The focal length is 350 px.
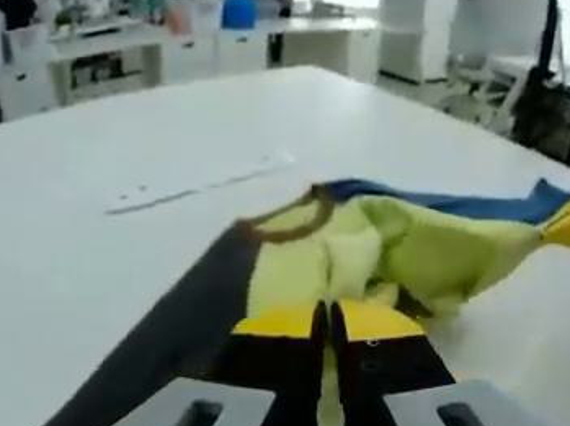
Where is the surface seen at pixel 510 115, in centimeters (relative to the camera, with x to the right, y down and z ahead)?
(139.2, -56.6, 175.5)

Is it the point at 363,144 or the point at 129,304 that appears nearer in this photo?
the point at 129,304

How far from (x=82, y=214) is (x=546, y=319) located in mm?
566

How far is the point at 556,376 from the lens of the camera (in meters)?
0.210

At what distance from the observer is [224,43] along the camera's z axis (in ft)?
7.163

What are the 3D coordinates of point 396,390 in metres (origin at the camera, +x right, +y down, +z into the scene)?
(0.023, 0.041, 0.067)

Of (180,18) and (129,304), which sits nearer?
(129,304)

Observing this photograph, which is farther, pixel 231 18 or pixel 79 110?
pixel 231 18

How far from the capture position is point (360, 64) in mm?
2953

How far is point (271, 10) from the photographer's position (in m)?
3.457

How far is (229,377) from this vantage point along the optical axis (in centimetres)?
7.5

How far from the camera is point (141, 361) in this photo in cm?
25.4

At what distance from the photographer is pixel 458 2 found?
12.271ft

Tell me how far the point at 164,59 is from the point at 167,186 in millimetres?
1925

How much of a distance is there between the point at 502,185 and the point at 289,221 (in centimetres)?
35.0

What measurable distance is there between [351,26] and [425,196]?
9.377 ft

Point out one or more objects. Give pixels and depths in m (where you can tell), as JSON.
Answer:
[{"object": "dark grey sleeve", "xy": [141, 364], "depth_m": 0.251}, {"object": "blue sleeve", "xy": [476, 204], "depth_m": 0.433}, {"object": "thin pale strip", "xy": [196, 181], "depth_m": 0.497}, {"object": "white table", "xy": [4, 244]}]

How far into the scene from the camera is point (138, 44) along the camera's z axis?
1941 mm
